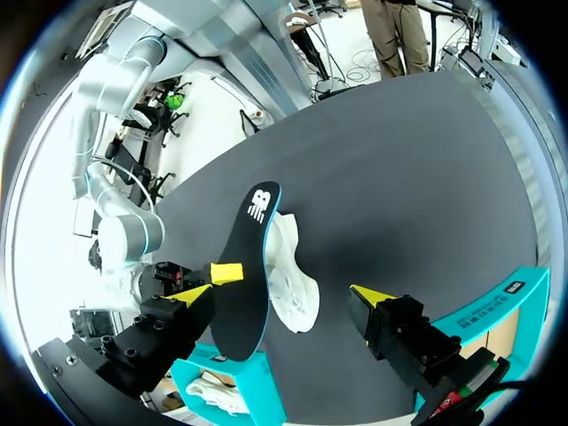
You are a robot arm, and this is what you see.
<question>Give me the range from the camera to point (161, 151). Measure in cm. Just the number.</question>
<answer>253.8</answer>
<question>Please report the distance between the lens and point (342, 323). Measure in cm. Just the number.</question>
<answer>36.1</answer>
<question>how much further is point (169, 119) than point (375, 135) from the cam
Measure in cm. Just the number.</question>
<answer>195.4</answer>
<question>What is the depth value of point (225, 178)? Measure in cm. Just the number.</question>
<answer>59.2</answer>
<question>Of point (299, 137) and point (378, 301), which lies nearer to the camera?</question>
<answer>point (378, 301)</answer>
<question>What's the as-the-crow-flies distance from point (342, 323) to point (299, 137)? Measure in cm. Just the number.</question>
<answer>49.3</answer>
